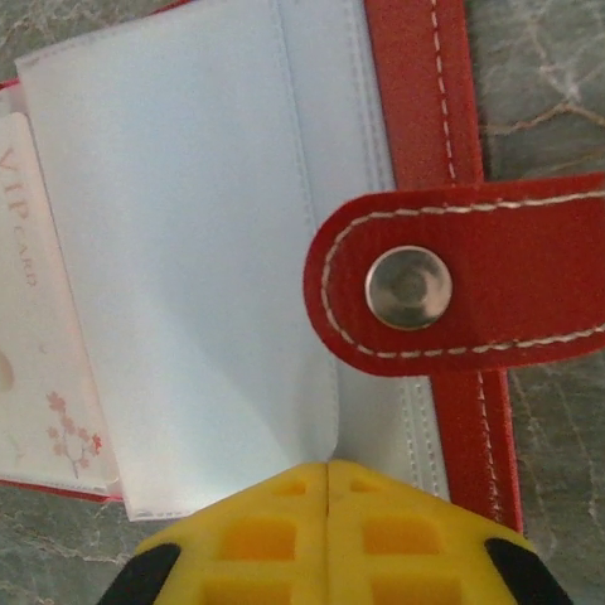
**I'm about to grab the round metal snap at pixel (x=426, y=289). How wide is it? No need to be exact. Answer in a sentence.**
Measured across, the round metal snap at pixel (x=426, y=289) comes to 1 cm.

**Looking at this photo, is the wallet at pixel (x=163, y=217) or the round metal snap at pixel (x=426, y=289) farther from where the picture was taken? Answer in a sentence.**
Between the wallet at pixel (x=163, y=217) and the round metal snap at pixel (x=426, y=289), the greater distance from the camera belongs to the wallet.

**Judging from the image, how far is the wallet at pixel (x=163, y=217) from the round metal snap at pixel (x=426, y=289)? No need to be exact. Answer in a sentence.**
As the crow flies, the wallet at pixel (x=163, y=217) to the round metal snap at pixel (x=426, y=289) is 6 cm.

